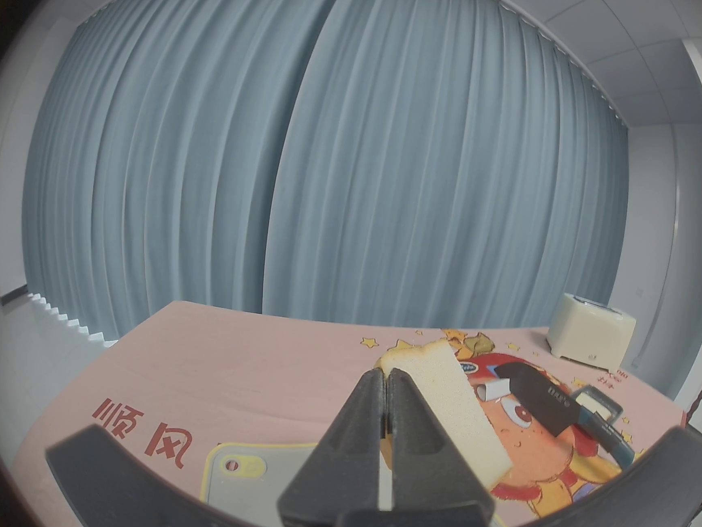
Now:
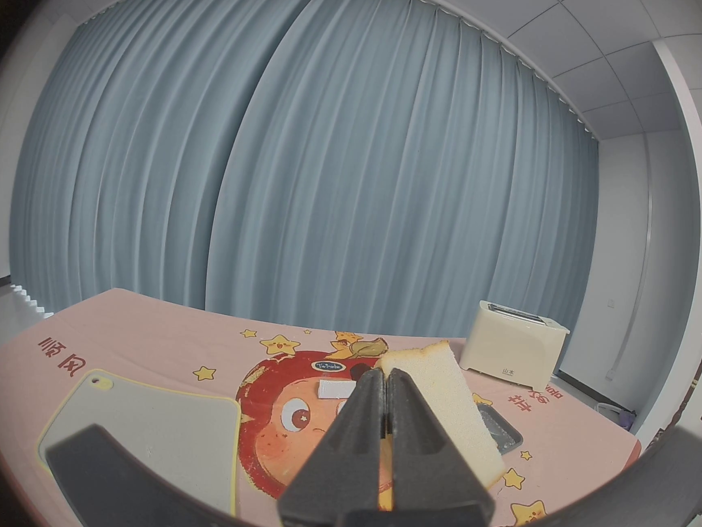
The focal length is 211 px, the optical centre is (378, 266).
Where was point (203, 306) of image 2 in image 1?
[261, 307]
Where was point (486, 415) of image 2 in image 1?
[589, 393]
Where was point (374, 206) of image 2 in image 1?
[437, 196]
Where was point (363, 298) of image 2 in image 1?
[425, 289]
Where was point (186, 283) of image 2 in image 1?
[237, 282]
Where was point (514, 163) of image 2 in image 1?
[559, 152]
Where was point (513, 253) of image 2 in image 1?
[557, 241]
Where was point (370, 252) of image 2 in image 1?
[433, 243]
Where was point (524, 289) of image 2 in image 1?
[565, 276]
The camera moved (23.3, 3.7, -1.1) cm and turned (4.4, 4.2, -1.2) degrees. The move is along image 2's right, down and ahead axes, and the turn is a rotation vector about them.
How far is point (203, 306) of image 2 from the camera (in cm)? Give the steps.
Match in image 1: (261, 307)
Lens distortion: too large to triangulate
Depth ~ 85.3 cm
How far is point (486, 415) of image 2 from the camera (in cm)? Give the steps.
Match in image 1: (589, 393)
Lens distortion: too large to triangulate
Depth ~ 29.7 cm
